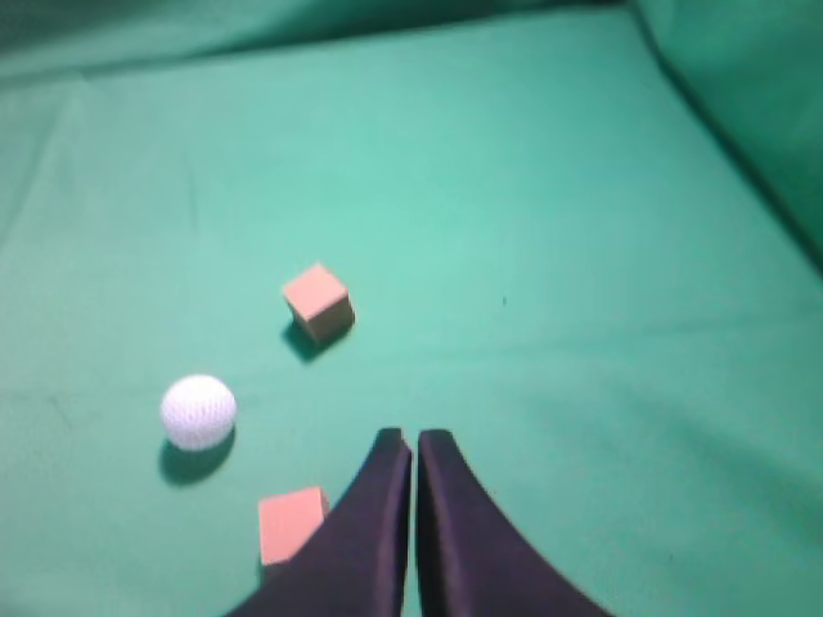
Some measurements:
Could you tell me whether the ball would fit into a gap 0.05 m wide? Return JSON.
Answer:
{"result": true}
